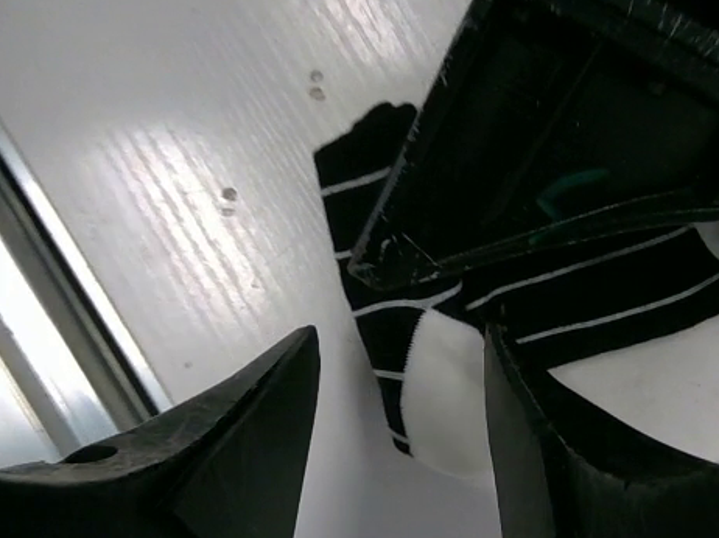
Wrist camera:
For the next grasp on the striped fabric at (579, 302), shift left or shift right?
right

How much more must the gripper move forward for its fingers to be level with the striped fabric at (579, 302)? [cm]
2.5 cm

